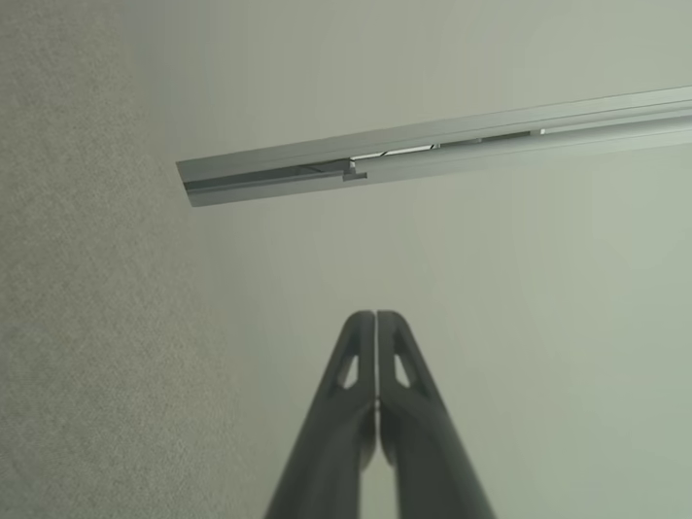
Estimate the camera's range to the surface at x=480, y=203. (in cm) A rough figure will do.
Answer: 71 centimeters from the camera.
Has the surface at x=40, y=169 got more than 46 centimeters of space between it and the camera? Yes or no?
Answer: No
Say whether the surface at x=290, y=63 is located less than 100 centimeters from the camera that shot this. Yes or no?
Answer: Yes
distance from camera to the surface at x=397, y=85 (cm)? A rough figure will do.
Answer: 63 centimeters or so.
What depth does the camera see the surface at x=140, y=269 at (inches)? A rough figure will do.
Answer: 11 inches from the camera.
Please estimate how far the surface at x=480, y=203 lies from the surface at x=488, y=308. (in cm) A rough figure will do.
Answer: Looks like 19 centimeters.
